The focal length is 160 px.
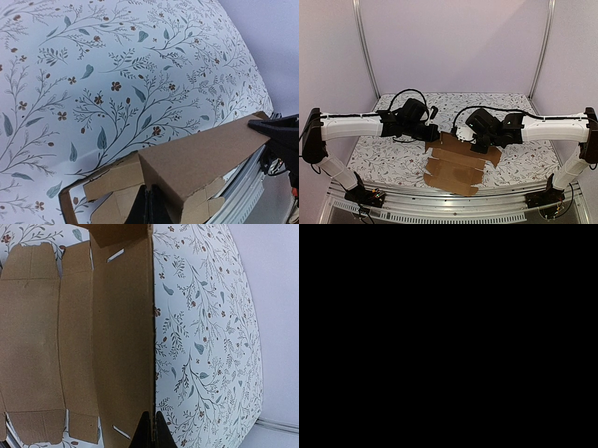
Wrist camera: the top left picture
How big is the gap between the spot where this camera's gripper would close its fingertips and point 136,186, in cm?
13.5

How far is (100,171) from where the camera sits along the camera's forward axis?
8.05 inches

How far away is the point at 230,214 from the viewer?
0.950ft

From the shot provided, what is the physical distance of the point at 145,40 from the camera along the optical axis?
28.7 centimetres

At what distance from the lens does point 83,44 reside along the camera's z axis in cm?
23.3

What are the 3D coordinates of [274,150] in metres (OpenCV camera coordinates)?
(0.130, 0.042, 0.124)

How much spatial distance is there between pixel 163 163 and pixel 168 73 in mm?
227

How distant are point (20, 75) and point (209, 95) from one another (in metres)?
0.358

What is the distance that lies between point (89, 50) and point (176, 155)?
0.218 meters

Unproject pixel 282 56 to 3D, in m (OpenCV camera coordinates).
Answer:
(0.510, -0.201, 0.433)

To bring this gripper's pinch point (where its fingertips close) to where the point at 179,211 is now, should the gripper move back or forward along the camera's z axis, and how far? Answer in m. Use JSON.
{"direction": "back", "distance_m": 0.021}

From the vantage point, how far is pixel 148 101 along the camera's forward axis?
261 millimetres

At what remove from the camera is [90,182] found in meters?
0.183

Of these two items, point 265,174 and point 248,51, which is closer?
point 265,174

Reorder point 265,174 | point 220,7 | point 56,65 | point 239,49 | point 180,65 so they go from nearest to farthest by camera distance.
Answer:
point 56,65 → point 180,65 → point 265,174 → point 239,49 → point 220,7

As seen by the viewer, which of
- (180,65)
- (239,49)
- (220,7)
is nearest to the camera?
(180,65)

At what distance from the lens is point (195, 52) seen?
1.126 ft

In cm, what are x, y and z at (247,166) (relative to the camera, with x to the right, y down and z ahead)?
(27.0, 15.4, 35.5)

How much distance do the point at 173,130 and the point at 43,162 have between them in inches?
8.33

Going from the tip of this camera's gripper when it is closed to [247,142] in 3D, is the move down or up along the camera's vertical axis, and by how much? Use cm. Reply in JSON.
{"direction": "up", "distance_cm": 2.4}

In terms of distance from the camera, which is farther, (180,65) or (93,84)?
(180,65)

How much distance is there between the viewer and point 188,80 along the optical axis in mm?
311

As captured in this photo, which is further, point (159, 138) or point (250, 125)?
point (159, 138)

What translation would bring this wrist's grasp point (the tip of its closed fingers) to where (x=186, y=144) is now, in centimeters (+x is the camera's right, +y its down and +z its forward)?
(2.8, -2.7, 2.0)

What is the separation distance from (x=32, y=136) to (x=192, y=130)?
0.868 feet

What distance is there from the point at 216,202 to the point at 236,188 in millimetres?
87

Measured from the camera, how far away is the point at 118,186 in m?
0.200
